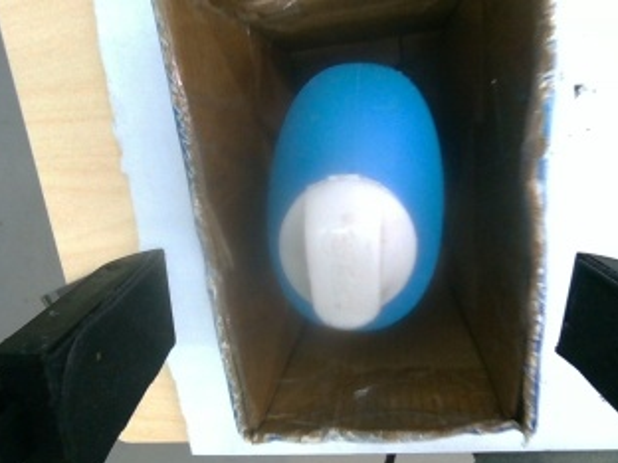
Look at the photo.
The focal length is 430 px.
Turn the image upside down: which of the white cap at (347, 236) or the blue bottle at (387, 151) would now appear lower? the blue bottle
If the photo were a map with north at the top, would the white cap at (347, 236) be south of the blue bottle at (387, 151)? yes
